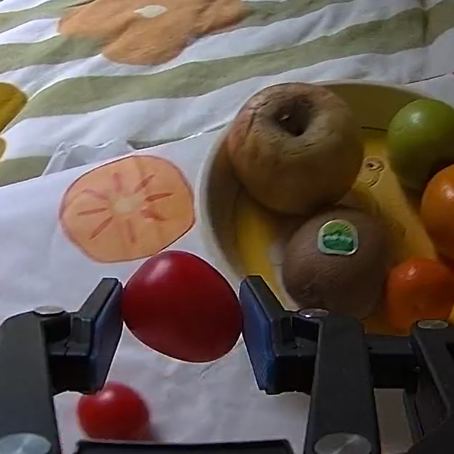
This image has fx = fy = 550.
Carrying the small red tomato located at (114, 411) to the red fruit located at (183, 307) means a horizontal move to the right in the frame.
Compared with the brown kiwi located at (334, 265), the small red tomato located at (114, 411) sits to the left in the photo.
In this photo, the way the red fruit located at (183, 307) must go, left or right, to reach the wrinkled brown apple located at (294, 149) is right.
If the smaller green fruit located at (427, 134) were picked up and set down at the red fruit located at (183, 307), it would have traveled across the image to the left.
Vertical direction of the smaller green fruit located at (427, 134) from the brown kiwi located at (334, 265) in the frame: up
versus the red fruit located at (183, 307), the smaller green fruit located at (427, 134) in camera depth: farther
Considering only the image's vertical axis, the way the smaller green fruit located at (427, 134) lies from the small red tomato located at (114, 411) is up.
